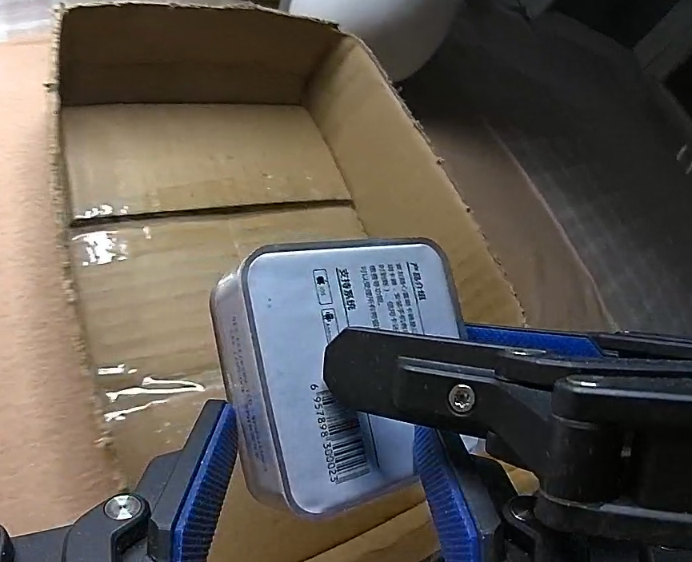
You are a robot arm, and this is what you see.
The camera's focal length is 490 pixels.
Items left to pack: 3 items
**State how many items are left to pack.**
3 items.

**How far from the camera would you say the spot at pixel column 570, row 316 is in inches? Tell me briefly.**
Maybe 13.4 inches.

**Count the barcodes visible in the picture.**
There is one barcode.

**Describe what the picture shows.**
A black and blue gripper holds a small silver case with printed text and a barcode over an open, empty cardboard box.

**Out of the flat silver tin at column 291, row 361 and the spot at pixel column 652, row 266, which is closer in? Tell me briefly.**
The flat silver tin at column 291, row 361, I think.

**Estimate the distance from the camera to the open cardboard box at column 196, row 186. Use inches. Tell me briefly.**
Roughly 9.3 inches from the viewpoint.

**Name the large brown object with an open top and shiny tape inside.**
A cardboard box.

